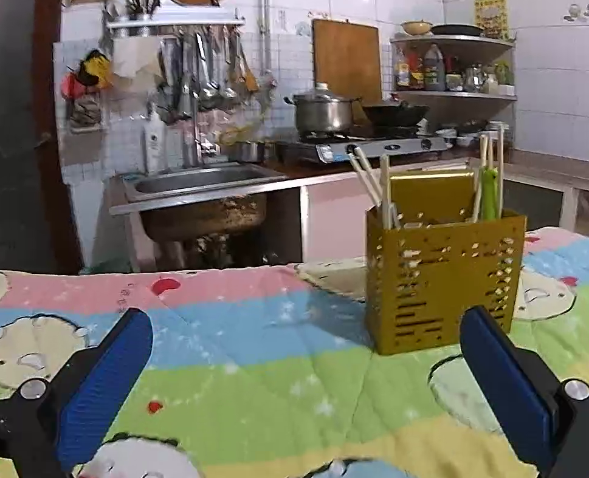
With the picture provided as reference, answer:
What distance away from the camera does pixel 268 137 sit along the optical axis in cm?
167.7

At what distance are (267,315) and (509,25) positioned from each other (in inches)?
87.17

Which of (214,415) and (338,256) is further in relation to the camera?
(338,256)

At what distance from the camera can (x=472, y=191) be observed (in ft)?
1.238

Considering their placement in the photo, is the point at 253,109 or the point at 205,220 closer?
the point at 205,220

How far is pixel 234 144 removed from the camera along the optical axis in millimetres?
1593

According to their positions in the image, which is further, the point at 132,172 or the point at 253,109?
the point at 253,109

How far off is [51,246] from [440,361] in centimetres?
160.3

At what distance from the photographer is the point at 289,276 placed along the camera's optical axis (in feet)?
1.614

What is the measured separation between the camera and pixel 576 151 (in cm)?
153.8

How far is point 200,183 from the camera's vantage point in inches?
52.01

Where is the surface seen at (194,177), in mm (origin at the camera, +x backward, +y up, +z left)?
(-1335, 222, 367)

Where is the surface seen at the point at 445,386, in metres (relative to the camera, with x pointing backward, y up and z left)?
(-0.286, -0.129, -0.127)

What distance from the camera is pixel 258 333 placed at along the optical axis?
15.08 inches

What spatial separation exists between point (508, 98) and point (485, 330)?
2182 millimetres

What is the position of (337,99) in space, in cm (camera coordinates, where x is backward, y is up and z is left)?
(-137.6, 53.8, -16.4)

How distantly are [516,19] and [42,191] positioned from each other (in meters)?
2.587

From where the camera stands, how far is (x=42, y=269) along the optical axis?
1398mm

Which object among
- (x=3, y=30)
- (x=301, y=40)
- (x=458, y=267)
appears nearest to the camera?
(x=458, y=267)

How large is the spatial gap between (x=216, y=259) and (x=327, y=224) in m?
0.468

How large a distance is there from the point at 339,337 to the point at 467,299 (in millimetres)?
133

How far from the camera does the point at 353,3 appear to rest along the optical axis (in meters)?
1.718

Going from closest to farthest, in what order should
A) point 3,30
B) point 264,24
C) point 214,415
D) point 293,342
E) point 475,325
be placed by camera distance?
point 475,325 < point 214,415 < point 293,342 < point 3,30 < point 264,24
